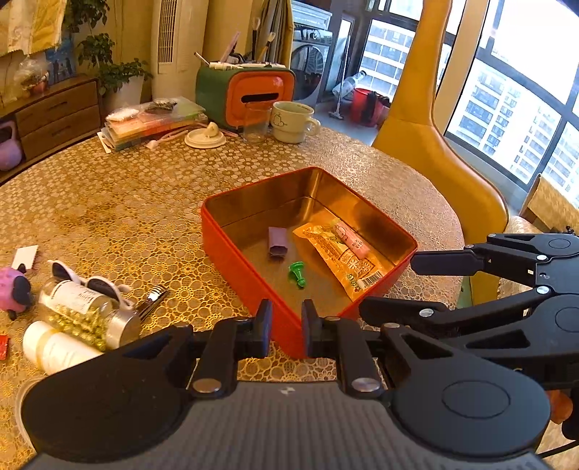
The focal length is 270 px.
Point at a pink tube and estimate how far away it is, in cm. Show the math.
Position in the image: (344, 232)
Edges: (333, 220), (366, 256)
Span in the image = sqrt((366 - 333)**2 + (256 - 220)**2) = 49 px
Real span ~ 5.9 cm
Depth = focal length * real span / span in the image = 270 * 5.9 / 49 = 32.5 cm
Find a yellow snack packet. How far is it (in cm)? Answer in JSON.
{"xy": [354, 273], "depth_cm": 29.1}
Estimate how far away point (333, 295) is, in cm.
29.5
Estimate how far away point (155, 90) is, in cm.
139.7
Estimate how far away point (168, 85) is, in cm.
136.9
